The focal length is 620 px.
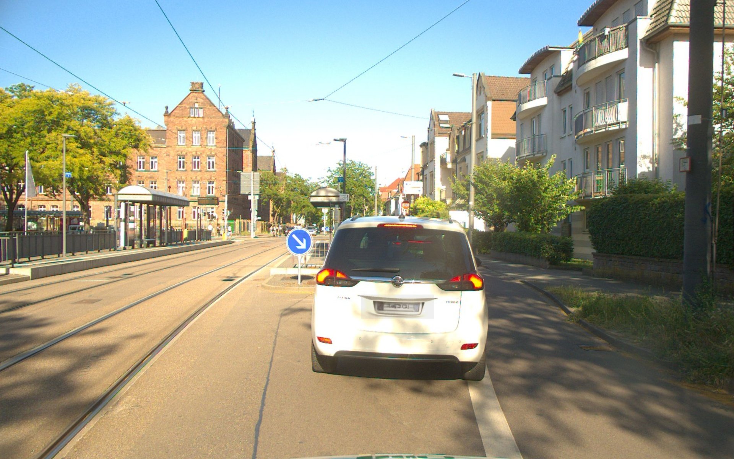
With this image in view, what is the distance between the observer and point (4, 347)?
26.0 feet

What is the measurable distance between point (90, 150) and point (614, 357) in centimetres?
5603

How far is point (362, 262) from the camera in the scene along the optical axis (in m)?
5.89

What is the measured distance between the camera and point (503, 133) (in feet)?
164

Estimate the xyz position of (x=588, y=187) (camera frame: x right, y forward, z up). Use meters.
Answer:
(9.70, 27.78, 1.63)

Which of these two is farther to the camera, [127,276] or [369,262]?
[127,276]

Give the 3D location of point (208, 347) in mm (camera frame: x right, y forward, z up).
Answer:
(-2099, 7902, -1479)

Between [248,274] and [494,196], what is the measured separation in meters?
17.8

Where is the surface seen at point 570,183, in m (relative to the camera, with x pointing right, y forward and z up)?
(8.88, 27.67, 1.80)

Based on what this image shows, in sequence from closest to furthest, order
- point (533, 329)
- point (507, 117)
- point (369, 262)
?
point (369, 262)
point (533, 329)
point (507, 117)

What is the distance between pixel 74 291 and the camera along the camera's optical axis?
14528mm

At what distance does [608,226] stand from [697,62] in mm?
9889

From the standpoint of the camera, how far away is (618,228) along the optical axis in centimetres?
1744

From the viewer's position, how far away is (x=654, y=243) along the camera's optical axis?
15.8 metres

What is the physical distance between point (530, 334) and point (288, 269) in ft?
31.1

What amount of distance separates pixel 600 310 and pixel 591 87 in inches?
843

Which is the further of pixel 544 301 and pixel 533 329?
pixel 544 301

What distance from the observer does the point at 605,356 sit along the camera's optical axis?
786cm

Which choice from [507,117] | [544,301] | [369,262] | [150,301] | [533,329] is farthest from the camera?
[507,117]

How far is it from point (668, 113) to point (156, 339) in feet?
71.9

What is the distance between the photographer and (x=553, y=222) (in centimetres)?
2890

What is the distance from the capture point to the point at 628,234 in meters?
16.9

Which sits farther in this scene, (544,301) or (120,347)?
(544,301)
